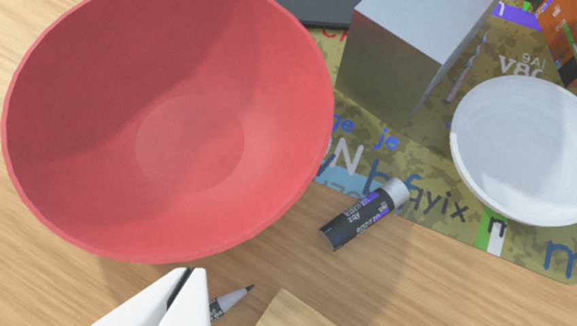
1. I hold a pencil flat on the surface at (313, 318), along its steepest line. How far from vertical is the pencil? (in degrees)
90°
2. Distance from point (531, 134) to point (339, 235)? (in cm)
16.9cm
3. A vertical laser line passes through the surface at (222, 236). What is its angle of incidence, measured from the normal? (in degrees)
57°
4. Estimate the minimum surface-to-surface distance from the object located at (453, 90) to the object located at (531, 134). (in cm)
1.9cm
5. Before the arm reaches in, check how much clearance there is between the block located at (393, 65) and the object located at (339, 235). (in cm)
4.2cm
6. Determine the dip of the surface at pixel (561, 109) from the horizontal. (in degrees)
60°
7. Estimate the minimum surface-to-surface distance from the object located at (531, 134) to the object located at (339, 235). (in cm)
3.5cm
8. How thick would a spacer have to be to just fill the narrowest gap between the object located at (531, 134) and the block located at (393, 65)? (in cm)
2.1cm
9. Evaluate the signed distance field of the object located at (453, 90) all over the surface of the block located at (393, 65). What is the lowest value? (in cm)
0.5cm
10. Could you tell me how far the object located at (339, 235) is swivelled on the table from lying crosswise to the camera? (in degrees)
35°
